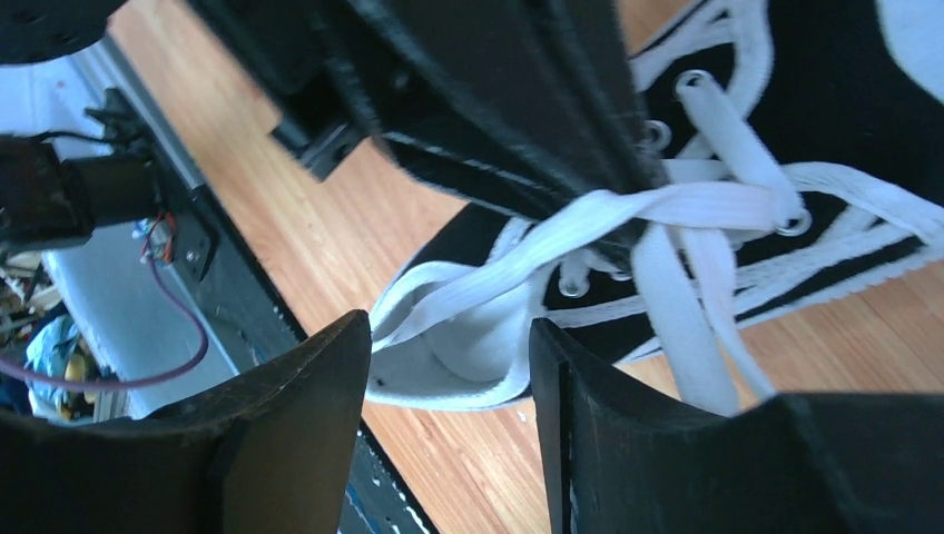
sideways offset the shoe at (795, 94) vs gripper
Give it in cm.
right: 8.8 centimetres
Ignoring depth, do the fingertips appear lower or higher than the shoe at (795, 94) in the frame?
lower
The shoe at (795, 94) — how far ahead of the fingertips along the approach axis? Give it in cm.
roughly 2.7 centimetres
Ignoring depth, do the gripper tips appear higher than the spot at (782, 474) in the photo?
yes
